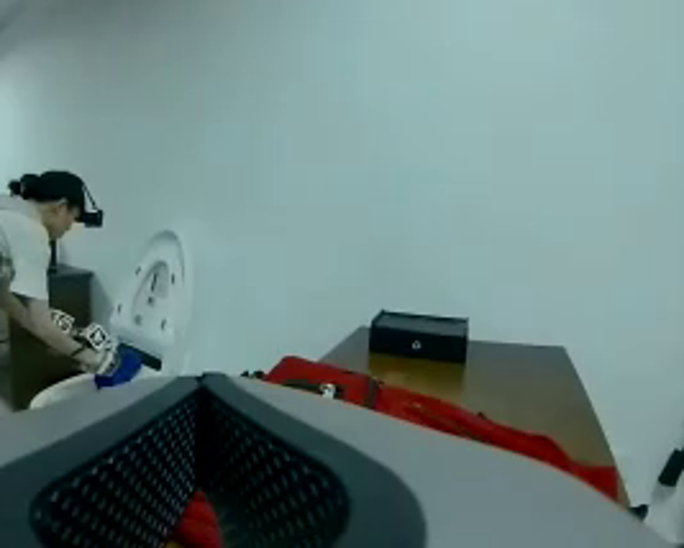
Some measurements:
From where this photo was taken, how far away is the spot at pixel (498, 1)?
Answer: about 38.3 inches
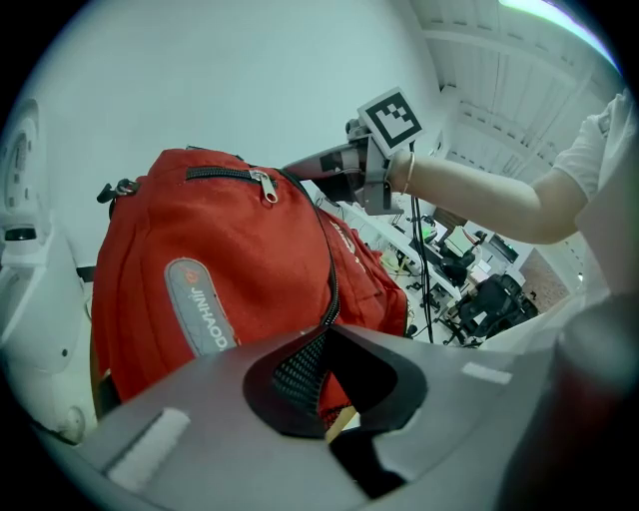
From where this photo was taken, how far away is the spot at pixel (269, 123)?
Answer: about 23.6 inches
